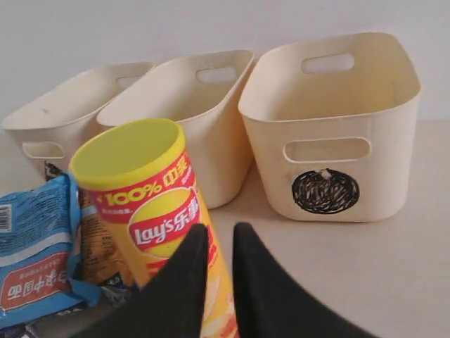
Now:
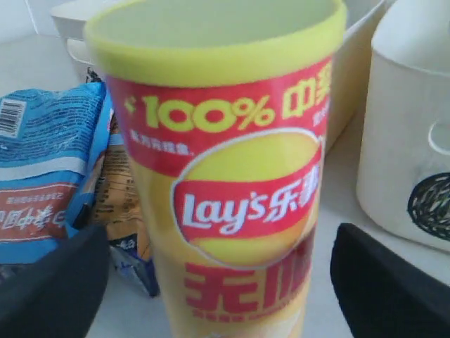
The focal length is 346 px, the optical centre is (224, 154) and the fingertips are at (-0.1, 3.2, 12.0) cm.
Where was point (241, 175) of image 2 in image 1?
[156, 214]
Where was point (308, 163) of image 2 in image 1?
[187, 200]
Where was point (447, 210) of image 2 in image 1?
[316, 195]
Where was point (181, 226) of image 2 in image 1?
[137, 245]
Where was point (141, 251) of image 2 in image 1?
[125, 281]
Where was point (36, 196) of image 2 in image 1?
[41, 267]
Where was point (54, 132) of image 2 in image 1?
[40, 219]
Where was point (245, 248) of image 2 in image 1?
[170, 246]
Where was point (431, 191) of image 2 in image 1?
[301, 186]
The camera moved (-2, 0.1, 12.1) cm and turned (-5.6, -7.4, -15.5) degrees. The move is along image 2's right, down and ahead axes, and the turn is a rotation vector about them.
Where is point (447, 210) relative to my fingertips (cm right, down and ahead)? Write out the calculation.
Match in image 1: (316, 195)
Lens distortion: small
Corrected for the turn = (316, 195) rotated by (5.6, 7.4, 15.5) degrees = (354, 192)
Shift in x = 354 − 447 = -93 px
Pixels from centre = 354 − 224 = 130 px
Depth = (focal length × move right − pixels from centre × move ahead) ÷ shift = (346 × (-2) − 130 × 12.1) ÷ (-93) = (-692 − 1573) ÷ (-93) = -2265 ÷ (-93) = 24.4 cm
Right of the camera ≈ 15.6 cm
Down from the camera ≈ 3.9 cm
From the fingertips = (right, down, depth) − fingertips = (15.6, 3.9, 24.4) − (-0.1, 3.2, 12.0) = (15.7, 0.7, 12.4) cm
Would the fingertips close on that exact spot? no
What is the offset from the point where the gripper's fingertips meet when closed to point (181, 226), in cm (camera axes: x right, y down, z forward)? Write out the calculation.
Match in image 1: (137, 245)
Lens distortion: small
Corrected for the turn = (137, 245) rotated by (5.6, 7.4, 15.5) degrees = (168, 189)
Shift in y = 189 − 226 = -37 px
Pixels from centre = 189 − 154 = 35 px
Depth = (focal length × move down − pixels from centre × move ahead) ÷ shift = (346 × 0.1 − 35 × 12.1) ÷ (-37) = (34.6 − 423.5) ÷ (-37) = -388.9 ÷ (-37) = 10.5 cm
Right of the camera = (x − centre x) × depth ÷ focal length = (181 − 224) × 10.5 ÷ 346 = -1.3 cm
Down from the camera = (y − centre y) × depth ÷ focal length = (226 − 154) × 10.5 ÷ 346 = 2.2 cm
From the fingertips = (right, down, depth) − fingertips = (-1.3, 2.2, 10.5) − (-0.1, 3.2, 12.0) = (-1.2, -1.0, -1.5) cm
Would the fingertips close on that exact spot? maybe
